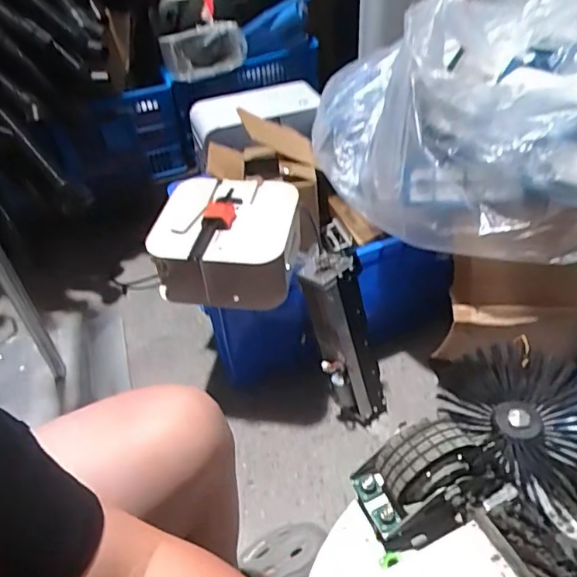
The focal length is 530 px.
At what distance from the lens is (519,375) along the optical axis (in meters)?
0.769

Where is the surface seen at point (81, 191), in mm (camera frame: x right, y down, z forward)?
(-480, -226, 1222)

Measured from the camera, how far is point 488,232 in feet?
2.899

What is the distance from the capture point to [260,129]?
117.6 centimetres

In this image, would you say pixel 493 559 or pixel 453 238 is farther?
pixel 453 238

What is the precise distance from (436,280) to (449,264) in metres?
0.061

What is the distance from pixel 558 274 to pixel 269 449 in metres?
0.629

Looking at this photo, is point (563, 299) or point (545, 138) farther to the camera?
point (563, 299)

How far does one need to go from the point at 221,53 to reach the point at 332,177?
64.6 cm

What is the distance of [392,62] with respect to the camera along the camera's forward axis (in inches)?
43.80

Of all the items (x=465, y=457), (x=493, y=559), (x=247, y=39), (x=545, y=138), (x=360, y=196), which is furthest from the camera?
(x=247, y=39)

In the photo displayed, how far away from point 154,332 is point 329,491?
0.563 meters

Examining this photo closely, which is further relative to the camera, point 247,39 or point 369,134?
point 247,39

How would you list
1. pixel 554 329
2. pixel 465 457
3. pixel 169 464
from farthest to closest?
pixel 554 329, pixel 465 457, pixel 169 464

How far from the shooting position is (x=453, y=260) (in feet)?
3.209

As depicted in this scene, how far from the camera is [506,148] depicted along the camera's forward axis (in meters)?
0.815

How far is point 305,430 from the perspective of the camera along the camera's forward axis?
1090mm

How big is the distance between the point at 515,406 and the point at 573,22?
2.577ft

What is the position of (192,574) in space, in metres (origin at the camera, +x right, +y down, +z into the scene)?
(-0.061, 0.182, 0.336)

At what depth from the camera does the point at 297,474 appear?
1.019 metres

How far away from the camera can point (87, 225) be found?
1.348 meters

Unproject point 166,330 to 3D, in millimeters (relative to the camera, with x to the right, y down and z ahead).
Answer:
(-294, 102, 1268)

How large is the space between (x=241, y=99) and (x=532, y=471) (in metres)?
1.075
